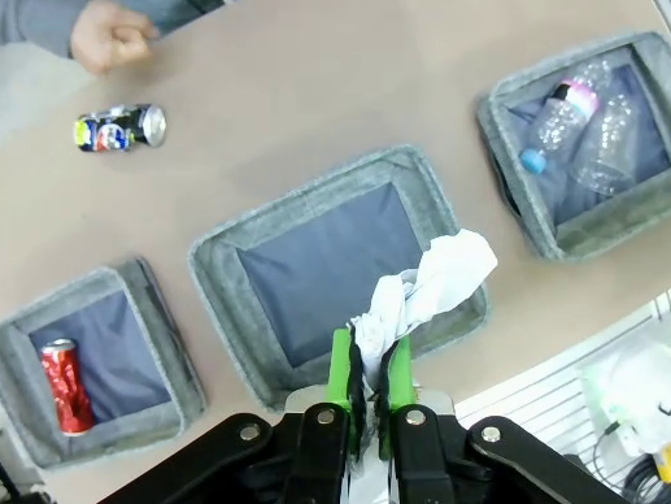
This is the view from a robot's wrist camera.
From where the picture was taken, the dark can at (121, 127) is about 52.6 cm away.
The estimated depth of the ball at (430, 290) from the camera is 14.0 cm.
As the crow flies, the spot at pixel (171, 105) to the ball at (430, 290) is 52.8 cm.
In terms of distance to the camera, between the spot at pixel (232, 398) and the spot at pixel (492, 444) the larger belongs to the spot at pixel (232, 398).
